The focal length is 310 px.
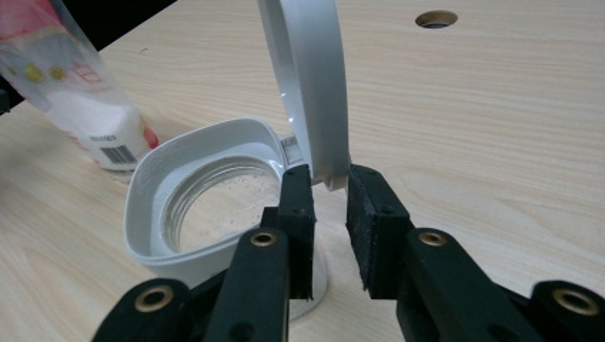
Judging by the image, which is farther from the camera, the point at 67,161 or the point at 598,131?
the point at 67,161

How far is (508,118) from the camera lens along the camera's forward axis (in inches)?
10.26

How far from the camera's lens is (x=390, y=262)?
79 mm

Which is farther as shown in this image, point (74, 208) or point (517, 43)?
point (517, 43)

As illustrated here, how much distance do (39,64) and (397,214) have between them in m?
0.262

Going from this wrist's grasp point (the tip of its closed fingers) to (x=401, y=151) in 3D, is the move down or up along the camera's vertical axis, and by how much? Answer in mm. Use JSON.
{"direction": "up", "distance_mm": 23}

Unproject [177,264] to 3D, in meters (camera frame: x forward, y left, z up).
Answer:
(0.121, 0.049, -0.037)

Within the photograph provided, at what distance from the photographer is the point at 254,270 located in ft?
0.200

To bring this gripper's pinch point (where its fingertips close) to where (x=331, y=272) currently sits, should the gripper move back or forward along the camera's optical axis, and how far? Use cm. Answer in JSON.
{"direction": "forward", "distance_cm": 9.4}

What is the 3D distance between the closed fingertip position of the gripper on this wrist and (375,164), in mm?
155

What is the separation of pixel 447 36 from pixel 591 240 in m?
0.264

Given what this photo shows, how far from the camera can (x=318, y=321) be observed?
7.42 inches

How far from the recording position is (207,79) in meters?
0.409

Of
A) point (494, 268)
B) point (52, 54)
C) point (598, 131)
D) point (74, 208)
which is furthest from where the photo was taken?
point (74, 208)

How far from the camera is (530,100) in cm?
26.9

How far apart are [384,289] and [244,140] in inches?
5.17

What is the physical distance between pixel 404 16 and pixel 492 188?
291 millimetres

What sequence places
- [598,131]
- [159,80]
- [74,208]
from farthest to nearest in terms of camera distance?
[159,80]
[74,208]
[598,131]

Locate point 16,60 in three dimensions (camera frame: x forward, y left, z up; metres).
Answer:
(0.213, 0.197, 0.076)

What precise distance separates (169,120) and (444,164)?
0.985ft

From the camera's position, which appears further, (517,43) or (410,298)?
(517,43)

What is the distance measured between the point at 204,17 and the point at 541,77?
1.697ft

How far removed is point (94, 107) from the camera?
23.9 cm

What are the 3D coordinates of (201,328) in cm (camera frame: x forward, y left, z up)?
(6.3, 2.0, -3.2)

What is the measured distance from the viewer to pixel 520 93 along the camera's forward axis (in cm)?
27.7

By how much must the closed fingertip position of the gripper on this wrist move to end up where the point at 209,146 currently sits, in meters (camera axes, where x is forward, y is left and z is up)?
(0.074, 0.065, 0.021)

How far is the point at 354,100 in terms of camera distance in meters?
0.318
